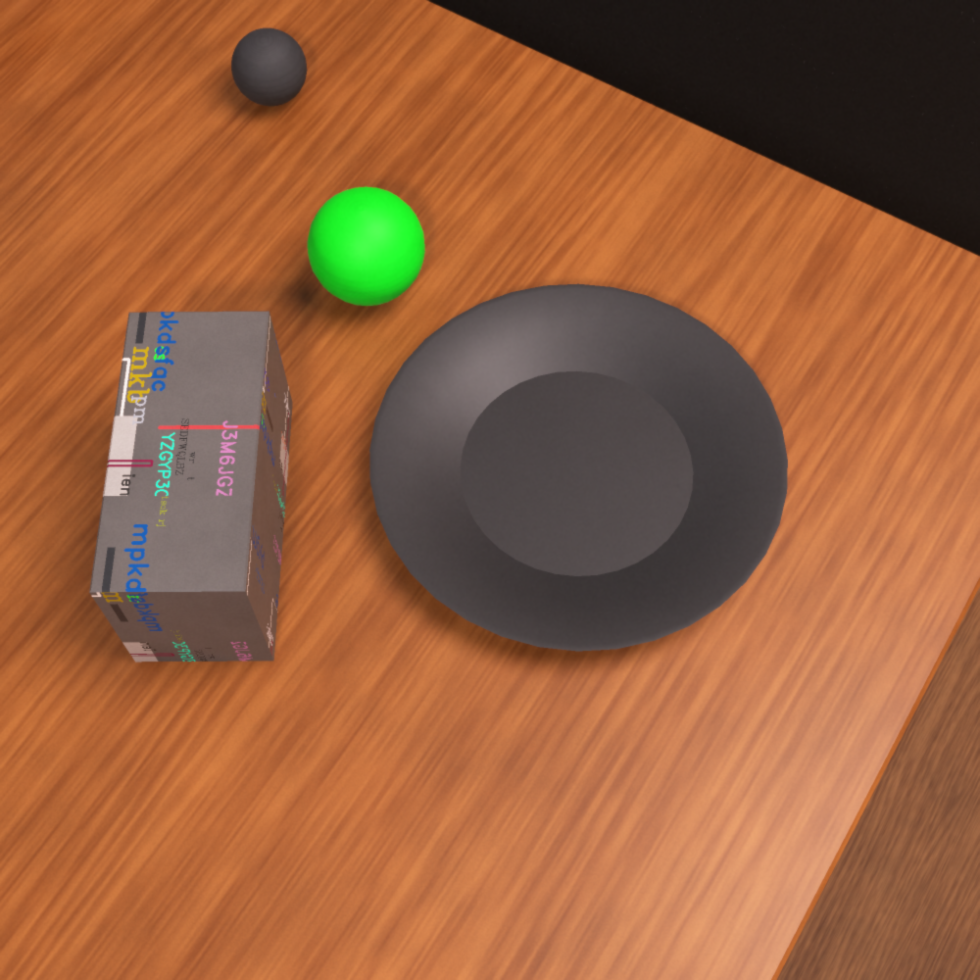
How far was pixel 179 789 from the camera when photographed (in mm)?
576

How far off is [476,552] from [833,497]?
16.7 cm

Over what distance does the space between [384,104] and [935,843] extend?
0.808 m

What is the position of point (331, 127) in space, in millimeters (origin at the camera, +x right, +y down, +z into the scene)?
(-85, -194, 742)

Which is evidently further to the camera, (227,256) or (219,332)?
(227,256)

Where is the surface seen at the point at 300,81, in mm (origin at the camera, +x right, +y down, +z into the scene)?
(-100, -216, 731)

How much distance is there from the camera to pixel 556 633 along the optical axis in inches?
23.21

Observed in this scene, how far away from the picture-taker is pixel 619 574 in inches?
24.20

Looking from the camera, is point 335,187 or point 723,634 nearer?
point 723,634

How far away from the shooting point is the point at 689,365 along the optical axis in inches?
25.84

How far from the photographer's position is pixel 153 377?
0.578 m

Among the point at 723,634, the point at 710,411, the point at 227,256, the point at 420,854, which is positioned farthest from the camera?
the point at 227,256

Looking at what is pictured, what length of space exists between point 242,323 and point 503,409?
0.438 feet

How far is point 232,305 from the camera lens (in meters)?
0.689

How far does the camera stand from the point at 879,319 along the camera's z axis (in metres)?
0.683

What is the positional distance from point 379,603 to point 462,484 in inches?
2.67

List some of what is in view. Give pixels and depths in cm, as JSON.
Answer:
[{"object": "ball", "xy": [269, 67], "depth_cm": 71.7}]

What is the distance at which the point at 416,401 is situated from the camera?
0.646 metres
